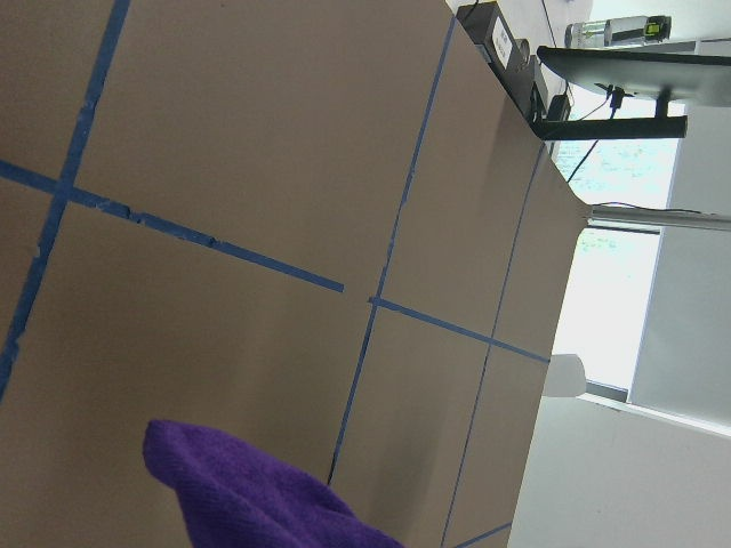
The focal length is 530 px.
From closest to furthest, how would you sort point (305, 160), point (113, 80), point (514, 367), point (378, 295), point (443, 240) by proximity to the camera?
point (113, 80) → point (305, 160) → point (378, 295) → point (443, 240) → point (514, 367)

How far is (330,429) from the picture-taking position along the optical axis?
2.092 ft

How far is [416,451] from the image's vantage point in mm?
827

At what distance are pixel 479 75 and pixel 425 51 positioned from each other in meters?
0.158

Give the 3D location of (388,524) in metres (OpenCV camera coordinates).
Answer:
(0.034, 0.369, 0.791)

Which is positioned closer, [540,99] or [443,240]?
[443,240]

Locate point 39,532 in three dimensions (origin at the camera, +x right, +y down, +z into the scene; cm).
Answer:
(-23.3, 18.3, 37.7)

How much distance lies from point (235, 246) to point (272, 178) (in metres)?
0.075

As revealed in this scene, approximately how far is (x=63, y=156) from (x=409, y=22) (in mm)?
444

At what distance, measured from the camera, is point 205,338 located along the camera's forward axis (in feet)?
1.539

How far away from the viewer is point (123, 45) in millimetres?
373

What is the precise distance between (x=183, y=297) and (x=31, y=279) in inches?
4.65

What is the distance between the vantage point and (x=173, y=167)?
41.8cm

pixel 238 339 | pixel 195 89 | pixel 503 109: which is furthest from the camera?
pixel 503 109

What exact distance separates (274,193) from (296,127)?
69 millimetres

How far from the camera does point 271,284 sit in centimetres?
52.3

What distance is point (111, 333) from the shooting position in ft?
1.308

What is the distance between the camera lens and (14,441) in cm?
35.5

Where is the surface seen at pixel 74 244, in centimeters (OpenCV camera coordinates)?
(-20.2, -2.2, 36.8)

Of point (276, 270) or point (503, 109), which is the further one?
point (503, 109)

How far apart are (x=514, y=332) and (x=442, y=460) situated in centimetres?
32.7

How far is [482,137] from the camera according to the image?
84.0 cm

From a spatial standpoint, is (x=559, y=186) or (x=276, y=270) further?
(x=559, y=186)
